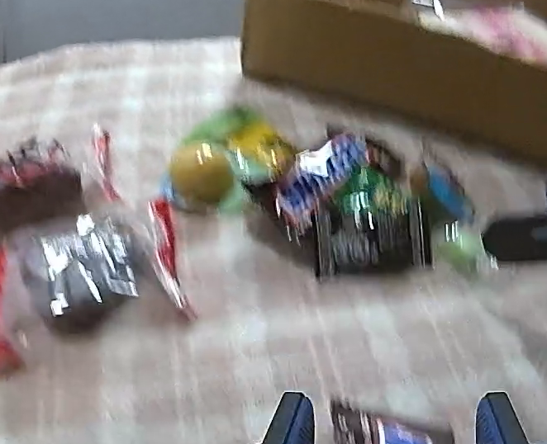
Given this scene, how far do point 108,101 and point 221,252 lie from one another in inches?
5.35

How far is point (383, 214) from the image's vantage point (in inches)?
8.09

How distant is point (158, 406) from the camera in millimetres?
157

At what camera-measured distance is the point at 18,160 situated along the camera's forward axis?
202 millimetres

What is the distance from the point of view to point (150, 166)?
244 millimetres

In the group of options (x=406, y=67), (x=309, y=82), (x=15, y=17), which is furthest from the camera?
(x=15, y=17)

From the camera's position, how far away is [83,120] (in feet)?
0.886

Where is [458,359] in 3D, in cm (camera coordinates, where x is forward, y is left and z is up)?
(17.3, -6.7, -5.0)

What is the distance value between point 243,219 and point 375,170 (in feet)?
0.210

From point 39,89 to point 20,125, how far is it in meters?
0.037

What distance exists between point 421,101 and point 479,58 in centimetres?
4.3

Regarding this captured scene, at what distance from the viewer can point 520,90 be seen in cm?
23.4

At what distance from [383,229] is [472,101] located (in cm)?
10.5

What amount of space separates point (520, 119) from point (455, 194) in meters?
0.073

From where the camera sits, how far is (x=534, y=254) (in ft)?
0.515

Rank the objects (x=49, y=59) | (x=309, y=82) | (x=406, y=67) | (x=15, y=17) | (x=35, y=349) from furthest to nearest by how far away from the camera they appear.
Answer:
(x=15, y=17), (x=49, y=59), (x=309, y=82), (x=406, y=67), (x=35, y=349)

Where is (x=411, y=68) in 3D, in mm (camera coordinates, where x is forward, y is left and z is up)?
(254, -69, 83)

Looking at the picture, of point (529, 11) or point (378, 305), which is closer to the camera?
point (378, 305)

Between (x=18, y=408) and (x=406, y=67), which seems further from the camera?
(x=406, y=67)

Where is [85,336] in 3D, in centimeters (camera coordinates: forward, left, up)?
(17.6, 7.1, -3.9)

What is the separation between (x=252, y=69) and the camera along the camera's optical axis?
0.300 meters

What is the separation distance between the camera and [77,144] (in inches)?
10.05

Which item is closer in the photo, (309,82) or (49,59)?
(309,82)
